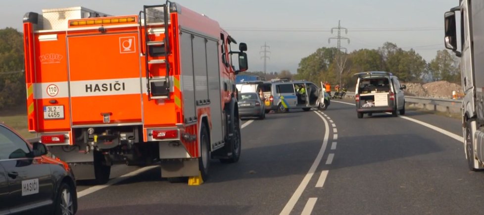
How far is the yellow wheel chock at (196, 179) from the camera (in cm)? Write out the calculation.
Endpoints: (187, 180), (203, 181)
Real span ≈ 27.1 cm
Apparent span = √((203 - 187)² + (181 - 180)²) = 16 px
Focal length ≈ 690 px
Depth = focal length × real span / apparent span = 690 × 27.1 / 16 = 1168.7 cm
